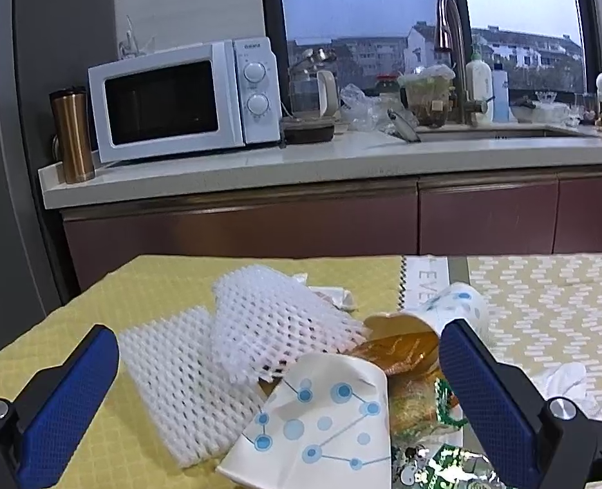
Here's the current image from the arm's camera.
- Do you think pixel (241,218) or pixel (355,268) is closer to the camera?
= pixel (355,268)
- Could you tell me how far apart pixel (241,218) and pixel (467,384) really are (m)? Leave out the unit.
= 0.666
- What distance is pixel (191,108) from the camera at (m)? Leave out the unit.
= 0.851
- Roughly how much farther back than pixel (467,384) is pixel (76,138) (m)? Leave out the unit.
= 0.623
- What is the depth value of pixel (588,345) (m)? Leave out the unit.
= 0.266
